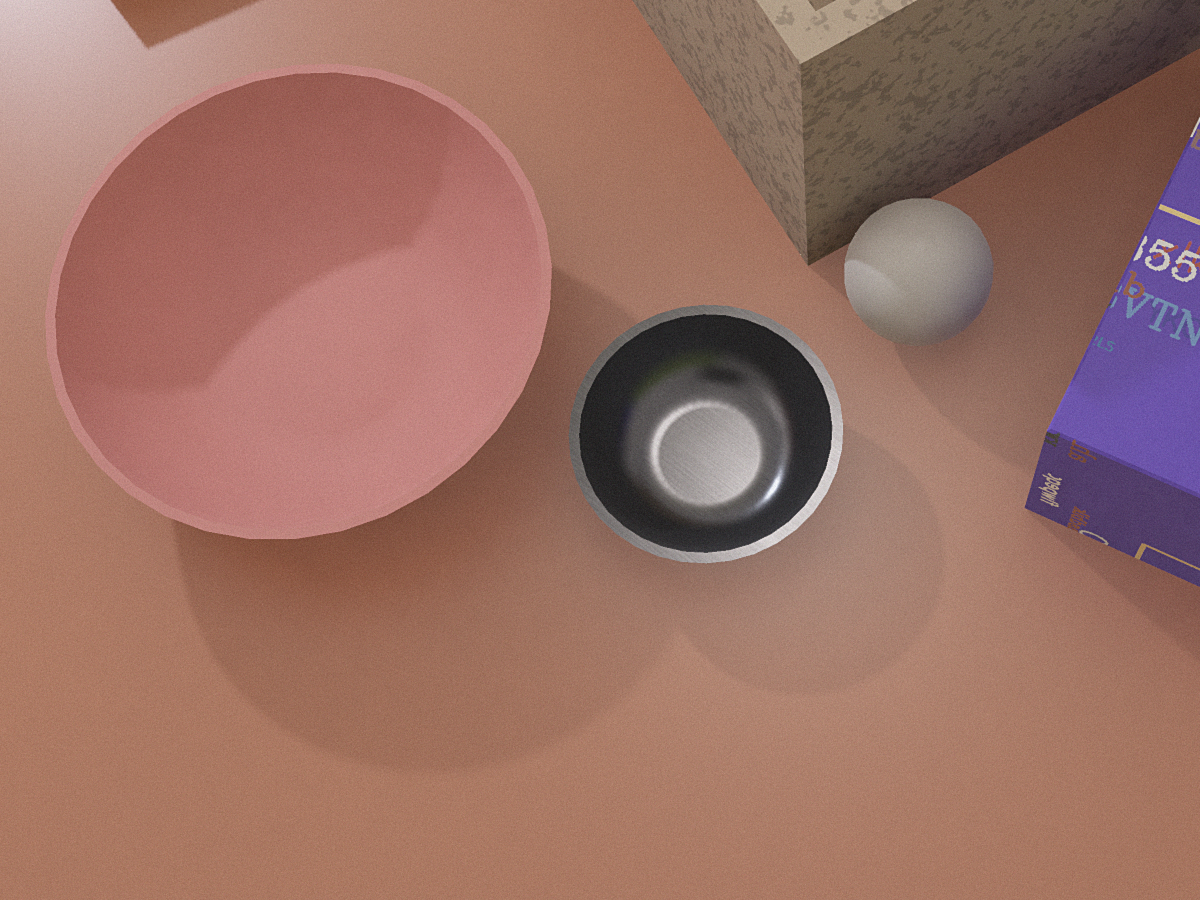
1. Say the depth of the ball @ x=918, y=272.
A. 55.0 cm
B. 120.5 cm
A. 55.0 cm
2. Say the depth of point x=518, y=295.
A. 152.9 cm
B. 58.0 cm
C. 94.1 cm
D. 248.3 cm
B. 58.0 cm
3. Say the depth of point x=61, y=292.
A. 57.8 cm
B. 92.5 cm
C. 36.1 cm
A. 57.8 cm
4. Say the depth of the bowl @ x=705, y=433.
A. 37.7 cm
B. 24.5 cm
C. 15.9 cm
D. 58.0 cm
D. 58.0 cm
5. Say the depth of point x=425, y=475.
A. 95.7 cm
B. 56.3 cm
B. 56.3 cm
6. Say the depth of point x=1105, y=279.
A. 27.3 cm
B. 40.0 cm
C. 18.6 cm
D. 58.6 cm
D. 58.6 cm
7. Between the ball @ x=918, y=272 and point x=332, y=310, what's the distance?
A. 18.1 cm
B. 12.5 cm
A. 18.1 cm
8. What is the true 3D distance from point x=1105, y=279 to the bowl @ x=705, y=433?
A. 25.7 cm
B. 51.7 cm
C. 103.8 cm
D. 12.8 cm
D. 12.8 cm
